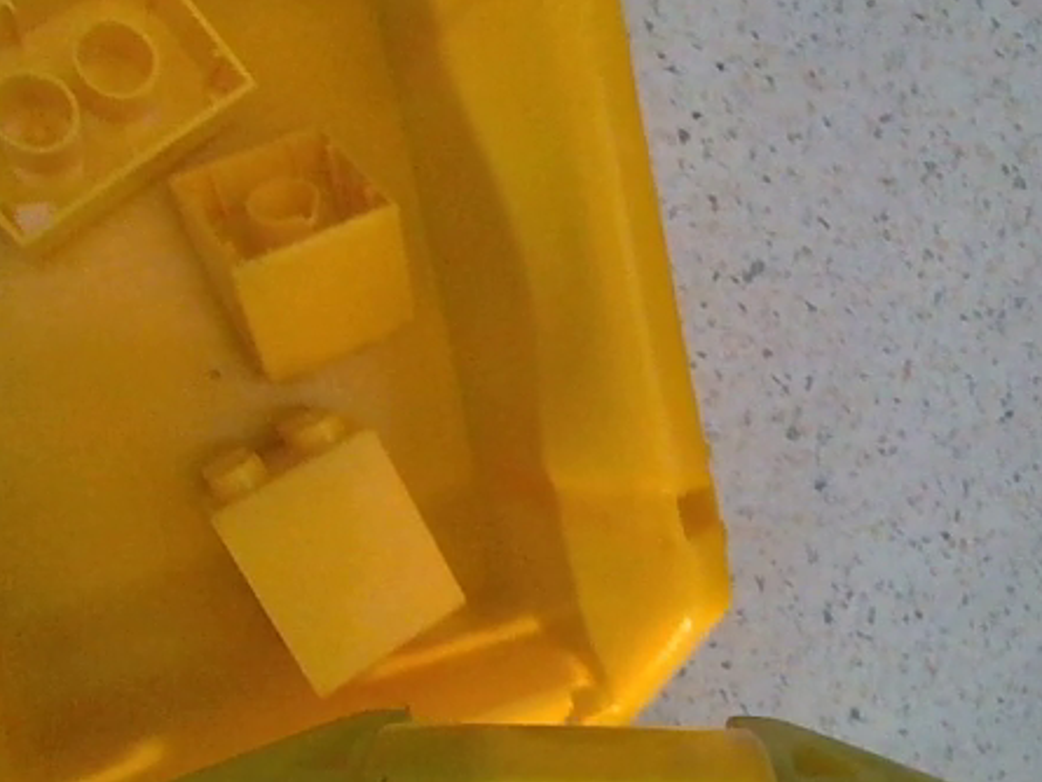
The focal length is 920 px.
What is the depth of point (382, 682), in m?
0.177
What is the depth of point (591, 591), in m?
0.167
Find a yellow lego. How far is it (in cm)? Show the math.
Pixel: (317, 523)
Endpoints: (251, 588), (407, 494)
Span in the image = √((407 - 251)² + (588 - 494)²) = 182 px
Physical span ≈ 3.1 cm
Distance = focal length · physical span / span in the image = 920 · 3.1 / 182 = 15.7 cm
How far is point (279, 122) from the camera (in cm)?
18.1
